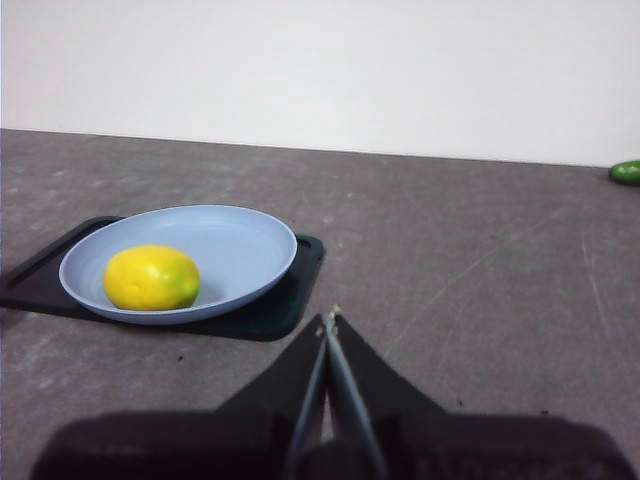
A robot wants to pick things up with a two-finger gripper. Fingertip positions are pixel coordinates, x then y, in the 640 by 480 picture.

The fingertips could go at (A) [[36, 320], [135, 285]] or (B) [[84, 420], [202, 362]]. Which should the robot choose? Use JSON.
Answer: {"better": "A", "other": "misses"}

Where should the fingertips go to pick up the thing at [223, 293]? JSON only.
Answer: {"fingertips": [[39, 312], [130, 282]]}

